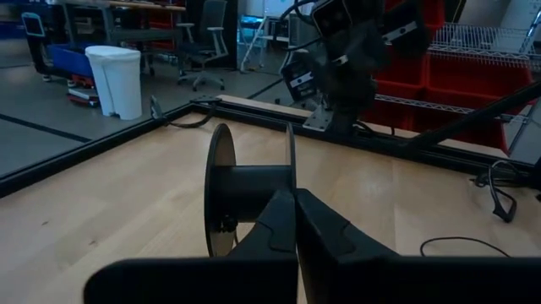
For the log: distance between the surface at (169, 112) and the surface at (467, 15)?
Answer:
About 10.1ft.
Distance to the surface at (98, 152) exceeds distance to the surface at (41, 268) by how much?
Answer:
Something like 0.7ft.
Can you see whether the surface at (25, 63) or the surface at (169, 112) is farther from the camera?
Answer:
The surface at (25, 63) is more distant.
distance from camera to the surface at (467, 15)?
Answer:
Approximately 8.4ft.
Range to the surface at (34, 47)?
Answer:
Looks like 10.3ft.
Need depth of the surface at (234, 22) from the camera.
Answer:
I'd say 12.4ft.
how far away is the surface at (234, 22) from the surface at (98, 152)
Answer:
roughly 12.4ft
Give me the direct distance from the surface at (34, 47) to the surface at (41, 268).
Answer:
Around 13.4ft.
